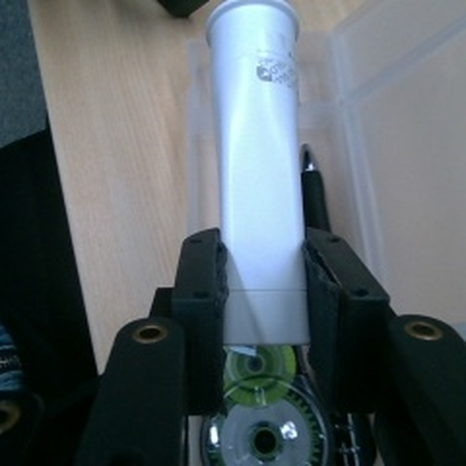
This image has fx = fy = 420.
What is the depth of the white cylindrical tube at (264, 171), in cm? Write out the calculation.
True size ≈ 2.0 cm
Endpoints: (219, 173), (299, 170)
Size in pixels = √((299 − 219)² + (173 − 170)²) = 80 px
Distance from the camera = focal length × true size / size in pixels = 420 × 2.0 / 80 = 10.5 cm
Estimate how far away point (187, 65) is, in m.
0.227
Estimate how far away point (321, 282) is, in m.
0.084
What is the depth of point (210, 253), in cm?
9.1
